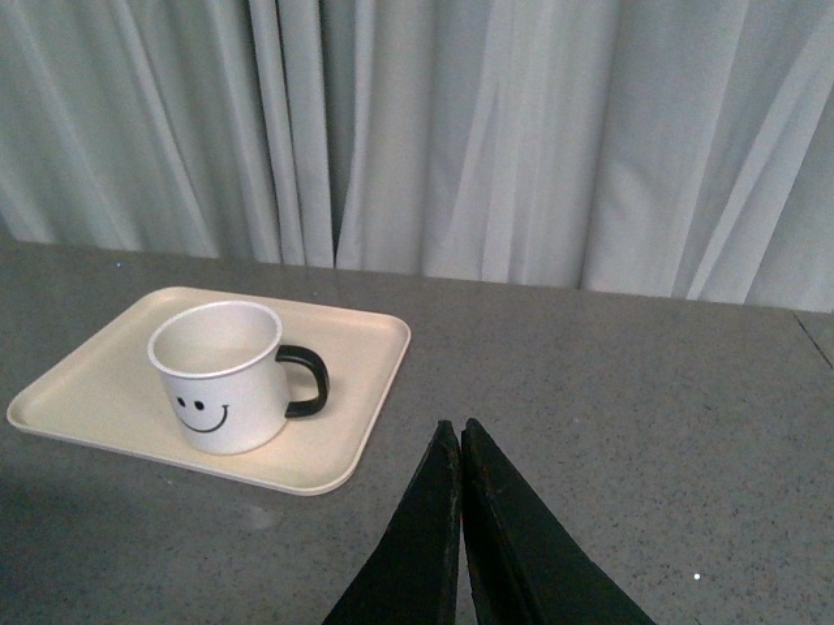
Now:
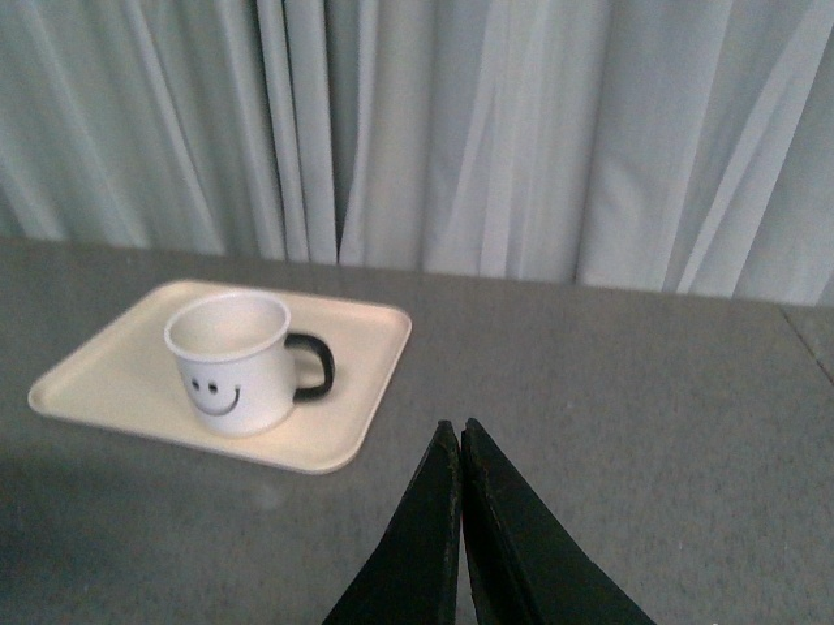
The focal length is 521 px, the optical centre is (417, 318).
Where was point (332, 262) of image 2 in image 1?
[329, 266]
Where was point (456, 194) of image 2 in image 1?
[457, 197]
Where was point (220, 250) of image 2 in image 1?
[214, 253]
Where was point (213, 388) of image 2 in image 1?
[199, 405]
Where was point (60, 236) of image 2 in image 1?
[48, 239]
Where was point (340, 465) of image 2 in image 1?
[335, 486]
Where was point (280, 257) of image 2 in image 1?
[275, 260]
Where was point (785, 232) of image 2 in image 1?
[800, 237]
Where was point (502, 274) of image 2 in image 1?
[505, 278]
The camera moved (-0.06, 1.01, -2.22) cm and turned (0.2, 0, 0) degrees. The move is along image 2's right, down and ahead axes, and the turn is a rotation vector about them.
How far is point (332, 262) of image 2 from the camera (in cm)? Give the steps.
In image 1: (329, 266)
Lens distortion: small
Without the rotation = (329, 266) rotated by (-0.2, 0, 0) degrees = (329, 268)
Disparity in y = 268 - 262 = 6 px, too small to triangulate
Depth by eye ≈ 69.8 cm
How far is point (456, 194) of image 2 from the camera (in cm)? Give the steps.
In image 1: (457, 197)
Lens distortion: small
Without the rotation = (457, 197) rotated by (-0.2, 0, 0) degrees = (457, 199)
Disparity in y = 199 - 194 = 5 px, too small to triangulate
Depth by eye ≈ 58.5 cm
